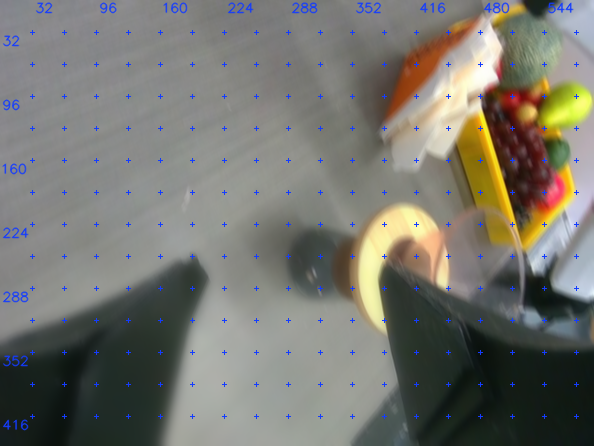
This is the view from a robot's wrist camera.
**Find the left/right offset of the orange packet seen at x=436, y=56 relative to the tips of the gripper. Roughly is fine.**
Right 188 millimeters.

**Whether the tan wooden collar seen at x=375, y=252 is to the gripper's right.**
Yes.

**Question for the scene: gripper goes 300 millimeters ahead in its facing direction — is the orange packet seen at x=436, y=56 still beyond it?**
Yes.

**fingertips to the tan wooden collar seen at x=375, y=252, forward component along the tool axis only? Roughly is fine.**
99 millimeters.

